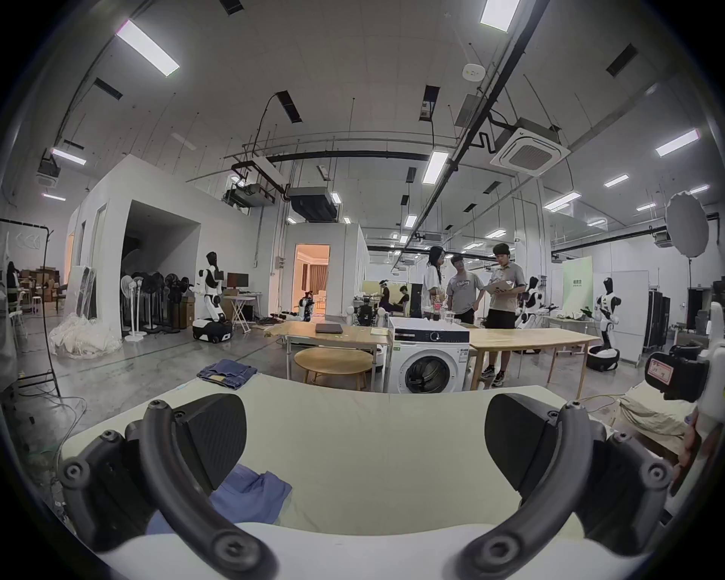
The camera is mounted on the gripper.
> Is a pale green table visible?
yes
> Is a round low table visible?
yes
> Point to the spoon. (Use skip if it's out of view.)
skip
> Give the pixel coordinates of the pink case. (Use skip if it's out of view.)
skip
